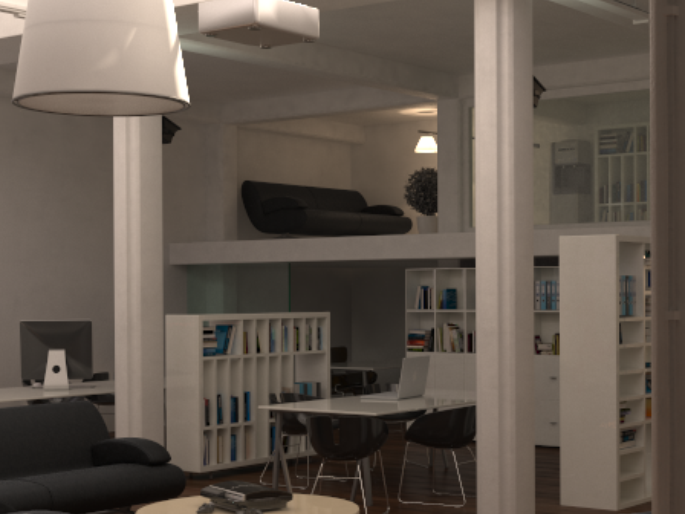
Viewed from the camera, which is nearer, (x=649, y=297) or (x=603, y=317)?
(x=603, y=317)

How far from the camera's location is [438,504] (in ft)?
44.4

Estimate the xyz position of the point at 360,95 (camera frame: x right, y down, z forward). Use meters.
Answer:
(0.28, -2.49, 21.10)

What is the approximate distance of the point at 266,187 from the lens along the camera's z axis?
77.2 ft

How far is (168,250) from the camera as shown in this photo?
2238cm

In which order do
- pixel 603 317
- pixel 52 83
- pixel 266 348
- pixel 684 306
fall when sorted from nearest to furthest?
pixel 684 306, pixel 52 83, pixel 603 317, pixel 266 348

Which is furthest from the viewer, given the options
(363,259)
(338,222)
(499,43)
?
(338,222)

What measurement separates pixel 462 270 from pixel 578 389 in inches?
255

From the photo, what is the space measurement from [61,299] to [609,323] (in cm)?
1011

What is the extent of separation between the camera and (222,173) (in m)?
22.9

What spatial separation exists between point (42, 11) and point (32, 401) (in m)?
8.85

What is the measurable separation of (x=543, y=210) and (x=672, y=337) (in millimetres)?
15195

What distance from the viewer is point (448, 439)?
1358 cm

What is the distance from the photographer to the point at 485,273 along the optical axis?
1205 centimetres

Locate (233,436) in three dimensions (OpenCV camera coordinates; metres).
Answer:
(-1.29, 2.12, 16.01)

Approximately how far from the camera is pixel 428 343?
19.7 metres

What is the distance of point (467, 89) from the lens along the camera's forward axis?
65.2ft

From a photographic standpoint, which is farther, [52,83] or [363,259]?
[363,259]

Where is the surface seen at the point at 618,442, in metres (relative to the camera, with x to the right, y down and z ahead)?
(2.71, 1.82, 13.13)

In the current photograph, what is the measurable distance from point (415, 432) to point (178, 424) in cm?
331

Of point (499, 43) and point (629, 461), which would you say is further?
point (629, 461)

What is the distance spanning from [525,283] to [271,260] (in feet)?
30.4

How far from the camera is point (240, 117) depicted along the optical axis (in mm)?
22665
